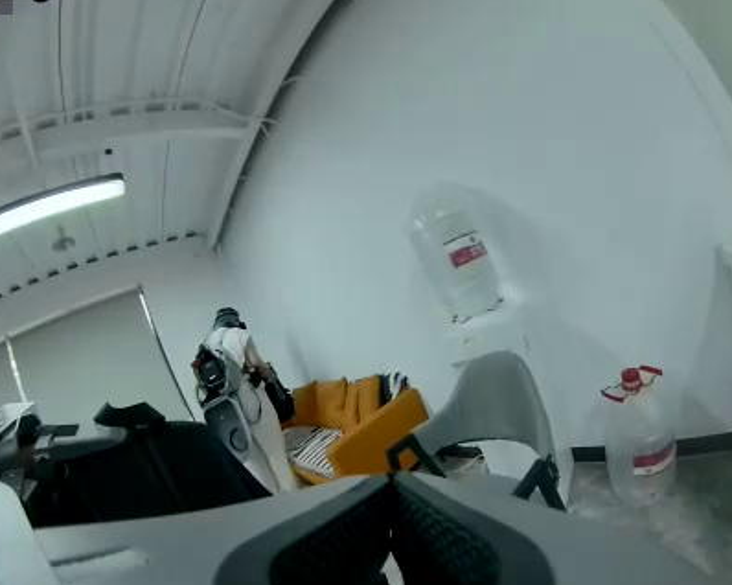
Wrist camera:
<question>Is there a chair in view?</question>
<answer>Yes.</answer>
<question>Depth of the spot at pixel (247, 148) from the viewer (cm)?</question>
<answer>230 cm.</answer>
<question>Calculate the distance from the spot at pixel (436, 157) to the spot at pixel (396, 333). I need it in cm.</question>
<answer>103 cm.</answer>
